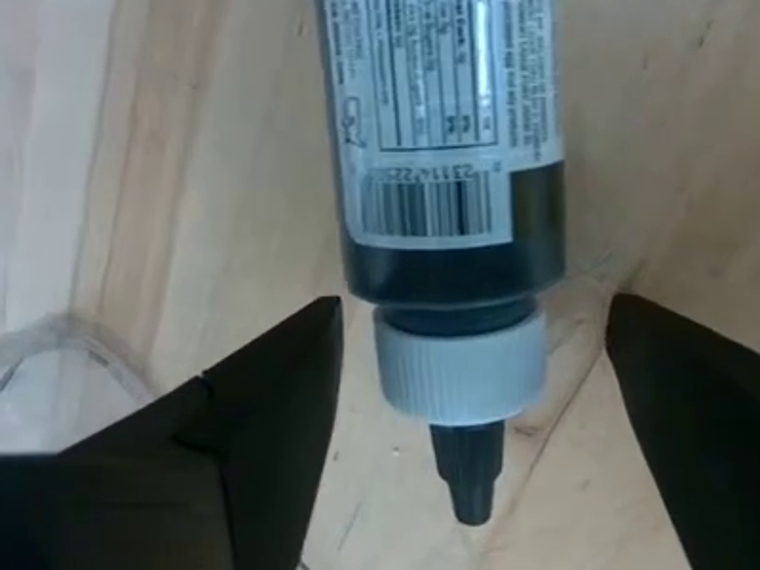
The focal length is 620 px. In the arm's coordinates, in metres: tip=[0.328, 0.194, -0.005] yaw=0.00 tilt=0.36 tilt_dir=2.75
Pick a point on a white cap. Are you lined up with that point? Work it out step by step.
White cap: pixel (458, 363)
Where the gripper would land: (498, 335)
Error right in the image ≈ -0.001 m
Error up in the image ≈ 0.004 m
Image right, in the arm's axes = (cos(yaw), sin(yaw)) = (cos(0.00), sin(0.00)) = (1.000, 0.000)
Image up, in the arm's axes = (-sin(yaw), cos(yaw)) = (0.000, 1.000)
Move = error right * image right + error up * image up = -0.001 * (1.000, 0.000) + 0.004 * (0.000, 1.000) = (-0.001, 0.004) m
Target = tip + move = (0.328, 0.194) + (-0.001, 0.004) = (0.327, 0.198) m
Length of the move = sqrt((-0.001)^2 + 0.004^2) = 0.004 m
Lined up (within 0.02 m)? 0.004 < 0.02, so yes
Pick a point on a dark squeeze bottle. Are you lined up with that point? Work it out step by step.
Dark squeeze bottle: pixel (430, 76)
Where the gripper would land: (498, 335)
Error right in the image ≈ -0.003 m
Error up in the image ≈ 0.044 m
Image right, in the arm's axes = (cos(yaw), sin(yaw)) = (cos(0.00), sin(0.00)) = (1.000, 0.000)
Image up, in the arm's axes = (-sin(yaw), cos(yaw)) = (0.000, 1.000)
Move = error right * image right + error up * image up = -0.003 * (1.000, 0.000) + 0.044 * (0.000, 1.000) = (-0.003, 0.044) m
Target = tip + move = (0.328, 0.194) + (-0.003, 0.044) = (0.325, 0.238) m
Length of the move = sqrt((-0.003)^2 + 0.044^2) = 0.044 m
Lined up (within 0.02 m)? 0.044 >= 0.02, so no
